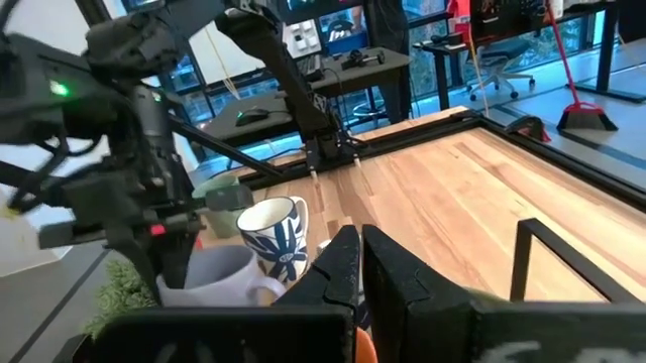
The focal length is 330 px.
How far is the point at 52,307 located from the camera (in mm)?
2064

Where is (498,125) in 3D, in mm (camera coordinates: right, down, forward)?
(382, -128, 739)

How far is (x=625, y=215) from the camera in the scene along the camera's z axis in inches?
16.84

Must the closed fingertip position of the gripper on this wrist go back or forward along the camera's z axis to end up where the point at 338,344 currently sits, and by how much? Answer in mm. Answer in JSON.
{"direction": "back", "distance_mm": 73}

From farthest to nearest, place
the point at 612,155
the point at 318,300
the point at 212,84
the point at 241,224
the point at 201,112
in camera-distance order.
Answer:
1. the point at 201,112
2. the point at 212,84
3. the point at 612,155
4. the point at 241,224
5. the point at 318,300

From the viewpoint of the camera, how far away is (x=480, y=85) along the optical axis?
3280mm

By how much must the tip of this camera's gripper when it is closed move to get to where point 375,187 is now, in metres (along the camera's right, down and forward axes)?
(0.083, -0.008, 0.553)

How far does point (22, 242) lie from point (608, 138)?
4.33m

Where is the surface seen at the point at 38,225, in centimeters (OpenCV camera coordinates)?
(-220.9, 33.1, 246.6)

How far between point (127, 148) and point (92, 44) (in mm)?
106

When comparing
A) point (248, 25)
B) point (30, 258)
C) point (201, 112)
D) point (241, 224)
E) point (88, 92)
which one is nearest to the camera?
point (88, 92)

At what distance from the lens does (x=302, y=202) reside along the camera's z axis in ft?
1.61

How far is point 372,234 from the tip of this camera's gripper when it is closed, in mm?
15

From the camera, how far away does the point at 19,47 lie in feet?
0.74

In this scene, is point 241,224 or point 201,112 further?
point 201,112

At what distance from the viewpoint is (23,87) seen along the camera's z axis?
0.22 metres

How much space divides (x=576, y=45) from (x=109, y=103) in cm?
457.2

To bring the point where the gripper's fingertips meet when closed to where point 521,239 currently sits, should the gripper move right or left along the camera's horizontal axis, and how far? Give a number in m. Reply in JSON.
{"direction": "right", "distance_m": 0.115}

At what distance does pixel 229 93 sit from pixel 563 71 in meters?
3.57

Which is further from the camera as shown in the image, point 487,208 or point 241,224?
point 487,208

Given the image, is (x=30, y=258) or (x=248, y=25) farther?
(x=30, y=258)

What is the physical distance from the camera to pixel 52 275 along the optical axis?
2416 millimetres

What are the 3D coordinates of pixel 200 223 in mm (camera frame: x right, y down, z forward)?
(-122, 39, 310)

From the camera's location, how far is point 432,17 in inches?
141.70

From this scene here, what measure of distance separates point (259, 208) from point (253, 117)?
2.392ft

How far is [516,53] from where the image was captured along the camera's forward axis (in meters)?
3.38

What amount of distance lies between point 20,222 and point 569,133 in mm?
4143
